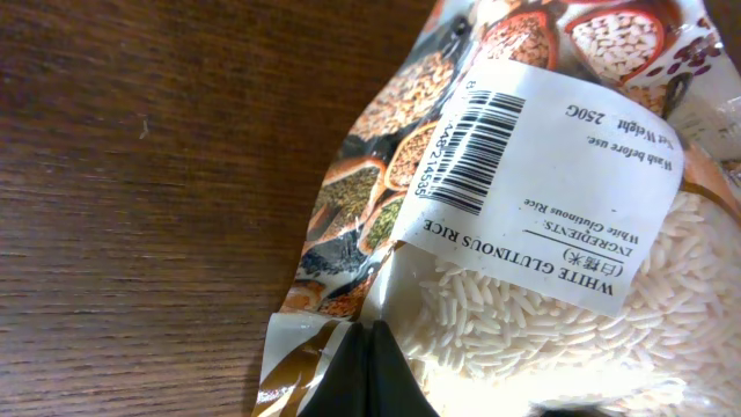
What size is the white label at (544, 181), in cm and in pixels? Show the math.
Physical span ≈ 5.1 cm
Edge pixels: (432, 138), (659, 226)
Apparent span = sqrt((659 - 432)^2 + (226 - 138)^2) = 243 px
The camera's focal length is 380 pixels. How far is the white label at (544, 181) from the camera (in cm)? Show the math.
Distance from the camera = focal length * physical span / apparent span = 380 * 5.1 / 243 = 8.0 cm
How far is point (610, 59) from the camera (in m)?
0.080
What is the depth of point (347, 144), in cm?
7.8
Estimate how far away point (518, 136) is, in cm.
7.6
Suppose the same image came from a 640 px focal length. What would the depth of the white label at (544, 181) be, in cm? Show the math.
Distance from the camera = focal length * physical span / apparent span = 640 * 5.1 / 243 = 13.4 cm
